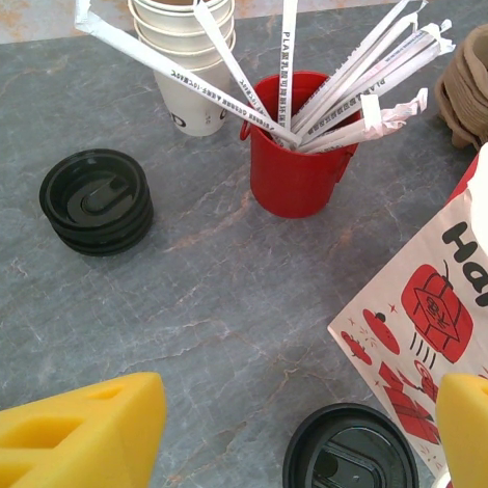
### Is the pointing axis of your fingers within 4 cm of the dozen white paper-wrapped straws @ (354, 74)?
No

